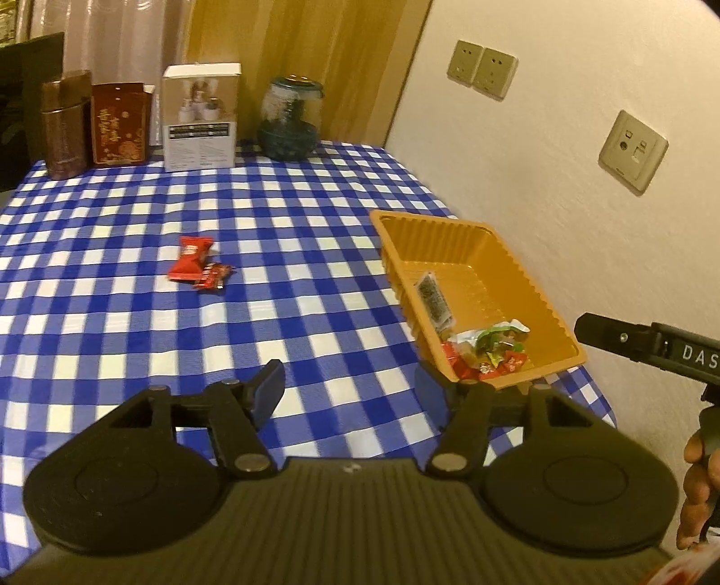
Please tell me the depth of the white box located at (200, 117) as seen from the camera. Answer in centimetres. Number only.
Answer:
47.8
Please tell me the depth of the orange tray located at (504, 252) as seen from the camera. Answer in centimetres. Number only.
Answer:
45.6
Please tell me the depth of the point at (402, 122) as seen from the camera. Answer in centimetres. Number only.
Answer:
74.6
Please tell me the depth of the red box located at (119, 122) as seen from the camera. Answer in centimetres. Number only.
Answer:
43.9
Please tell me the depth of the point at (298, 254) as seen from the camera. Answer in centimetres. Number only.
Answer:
43.6
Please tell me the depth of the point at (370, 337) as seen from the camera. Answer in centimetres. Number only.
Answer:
36.2
